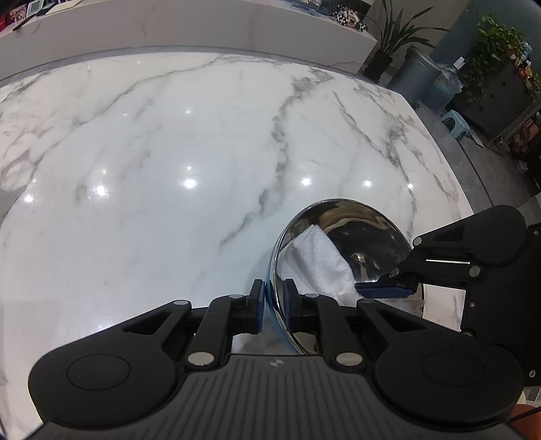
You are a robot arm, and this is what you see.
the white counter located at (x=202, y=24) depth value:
36.0 inches
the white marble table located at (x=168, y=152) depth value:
9.4 inches
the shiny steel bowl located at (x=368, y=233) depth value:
7.7 inches
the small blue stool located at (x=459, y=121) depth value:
61.4 inches
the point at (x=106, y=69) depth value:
10.5 inches
